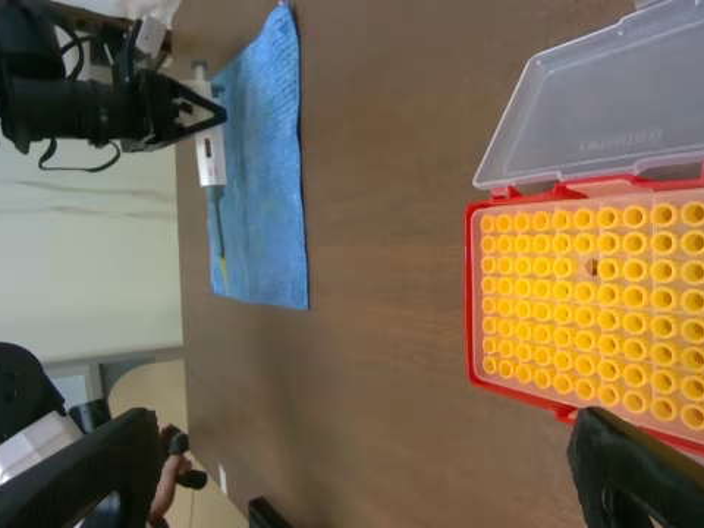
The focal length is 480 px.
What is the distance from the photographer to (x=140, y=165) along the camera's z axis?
1748 mm

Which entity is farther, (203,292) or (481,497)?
(203,292)

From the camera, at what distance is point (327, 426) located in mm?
460

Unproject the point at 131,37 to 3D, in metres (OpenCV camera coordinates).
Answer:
(-0.235, -0.241, 0.514)

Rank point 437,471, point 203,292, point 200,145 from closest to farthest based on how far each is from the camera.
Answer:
point 437,471, point 200,145, point 203,292

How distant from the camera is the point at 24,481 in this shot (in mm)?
68

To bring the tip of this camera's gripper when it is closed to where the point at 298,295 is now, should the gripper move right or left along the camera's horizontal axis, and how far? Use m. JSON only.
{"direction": "left", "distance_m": 0.057}

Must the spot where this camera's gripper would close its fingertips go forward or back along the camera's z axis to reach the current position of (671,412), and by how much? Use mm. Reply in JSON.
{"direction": "forward", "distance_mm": 51}

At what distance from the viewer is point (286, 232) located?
1.665 feet

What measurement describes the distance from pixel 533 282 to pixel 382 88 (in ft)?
0.75

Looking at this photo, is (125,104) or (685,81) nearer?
(685,81)

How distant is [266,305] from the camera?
1.865ft

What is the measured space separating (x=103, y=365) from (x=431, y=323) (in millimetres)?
1506

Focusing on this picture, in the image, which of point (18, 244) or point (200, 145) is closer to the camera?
point (200, 145)

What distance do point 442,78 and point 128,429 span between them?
0.943 feet

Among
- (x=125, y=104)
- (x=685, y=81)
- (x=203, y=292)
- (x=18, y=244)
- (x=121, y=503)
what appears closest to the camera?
(x=121, y=503)

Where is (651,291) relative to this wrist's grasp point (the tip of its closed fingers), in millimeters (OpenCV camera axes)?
(96, -22, 55)

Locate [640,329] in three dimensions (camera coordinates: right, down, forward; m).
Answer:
(0.097, 0.022, 0.158)

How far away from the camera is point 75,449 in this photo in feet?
0.25

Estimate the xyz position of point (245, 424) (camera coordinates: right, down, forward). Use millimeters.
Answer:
(-143, 217, 649)

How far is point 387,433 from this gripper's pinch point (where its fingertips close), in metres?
0.30

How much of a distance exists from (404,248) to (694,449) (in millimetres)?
227

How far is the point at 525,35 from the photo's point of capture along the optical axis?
256 millimetres

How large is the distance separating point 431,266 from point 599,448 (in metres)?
0.24

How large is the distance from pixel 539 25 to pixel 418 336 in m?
0.21

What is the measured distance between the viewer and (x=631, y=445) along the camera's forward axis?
7.8 cm

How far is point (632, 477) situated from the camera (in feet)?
0.24
